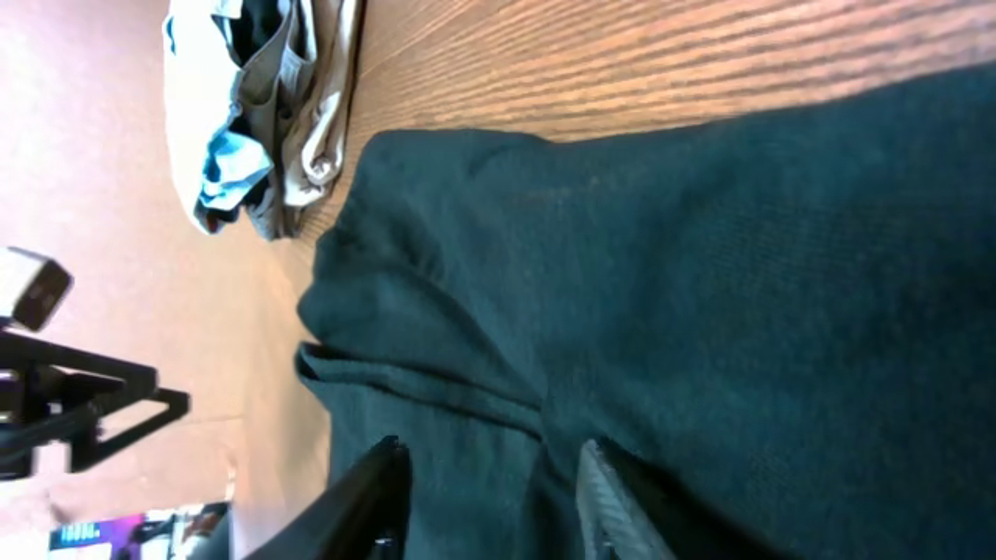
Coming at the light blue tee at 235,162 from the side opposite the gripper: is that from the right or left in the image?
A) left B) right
A) left
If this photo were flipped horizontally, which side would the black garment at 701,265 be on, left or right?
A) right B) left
B) left
